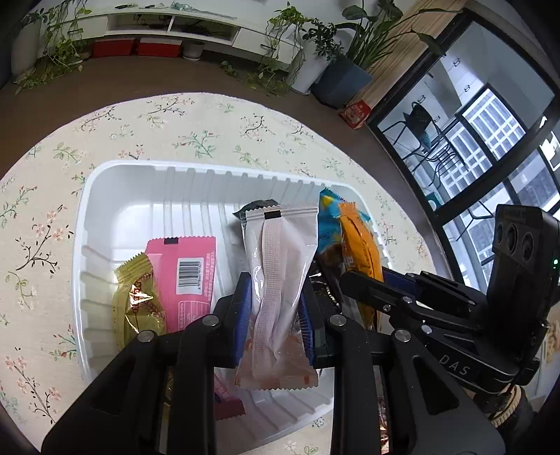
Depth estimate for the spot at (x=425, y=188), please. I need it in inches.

around 82.7 in

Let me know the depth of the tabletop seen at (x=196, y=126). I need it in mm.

around 234 mm

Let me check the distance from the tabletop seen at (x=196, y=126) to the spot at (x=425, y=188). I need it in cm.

around 269.0 cm

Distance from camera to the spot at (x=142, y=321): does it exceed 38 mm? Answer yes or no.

yes

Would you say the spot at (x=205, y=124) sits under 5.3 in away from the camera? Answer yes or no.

no

